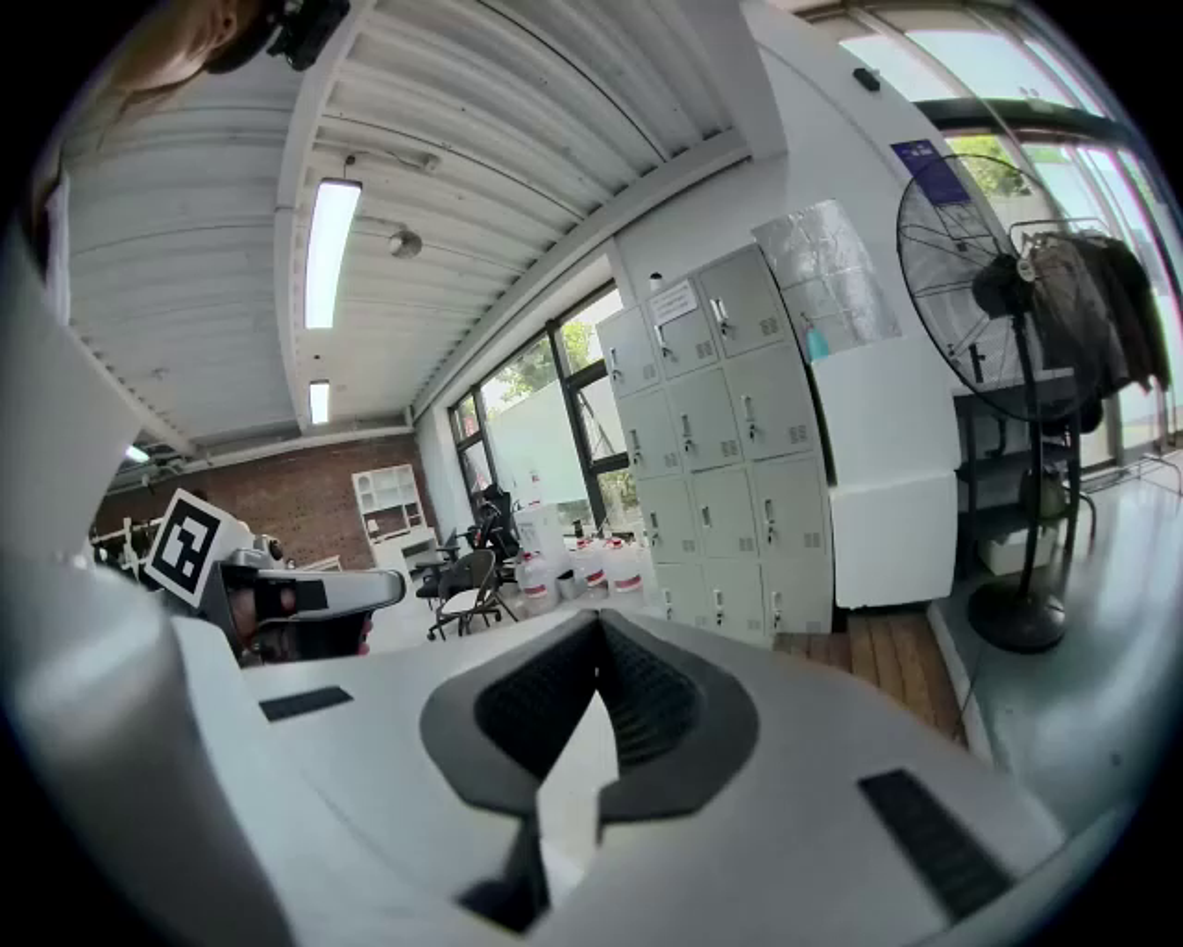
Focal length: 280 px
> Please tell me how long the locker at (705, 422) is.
0.41 m
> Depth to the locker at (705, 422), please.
1.20 m
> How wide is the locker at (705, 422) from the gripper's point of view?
0.27 m
